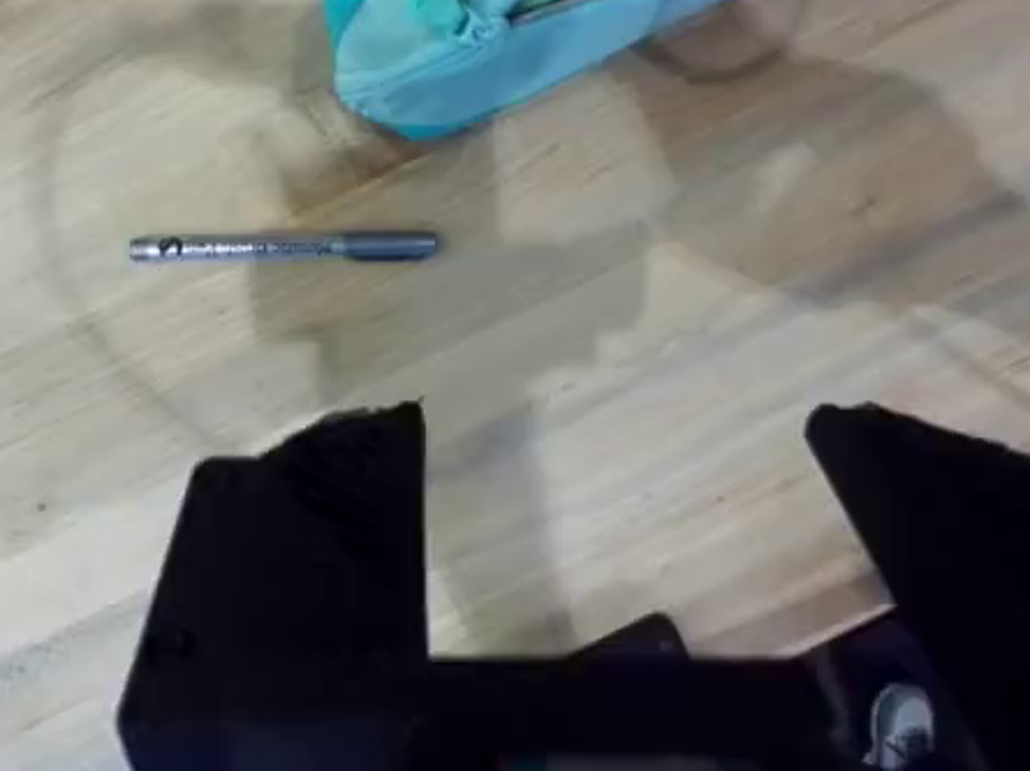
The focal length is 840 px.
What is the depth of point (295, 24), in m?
0.38
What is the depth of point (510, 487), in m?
0.45
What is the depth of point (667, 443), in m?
0.46
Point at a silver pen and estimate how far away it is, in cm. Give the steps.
Location: (283, 248)
Opposite edges: (130, 247), (440, 244)
Apparent size = √((440 - 130)² + (247 - 244)²) = 310 px
Actual size ≈ 14.4 cm
Depth = focal length · actual size / apparent size = 840 · 14.4 / 310 = 39.0 cm
